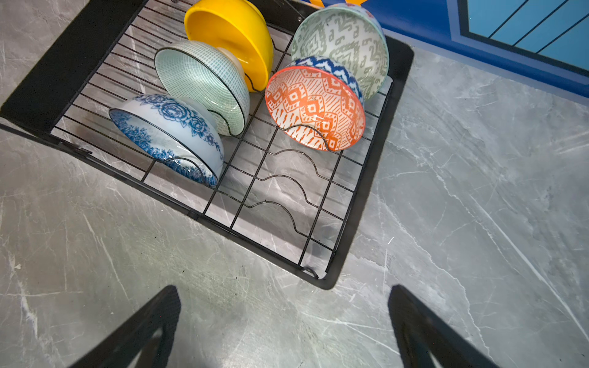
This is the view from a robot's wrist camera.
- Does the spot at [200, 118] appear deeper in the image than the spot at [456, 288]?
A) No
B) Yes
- A
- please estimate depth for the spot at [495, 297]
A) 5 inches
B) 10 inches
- B
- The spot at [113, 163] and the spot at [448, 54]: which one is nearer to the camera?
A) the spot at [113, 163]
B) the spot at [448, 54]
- A
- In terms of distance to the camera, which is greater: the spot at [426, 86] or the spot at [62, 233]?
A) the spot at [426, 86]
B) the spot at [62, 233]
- A
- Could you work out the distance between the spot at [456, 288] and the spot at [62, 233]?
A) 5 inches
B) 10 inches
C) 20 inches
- C
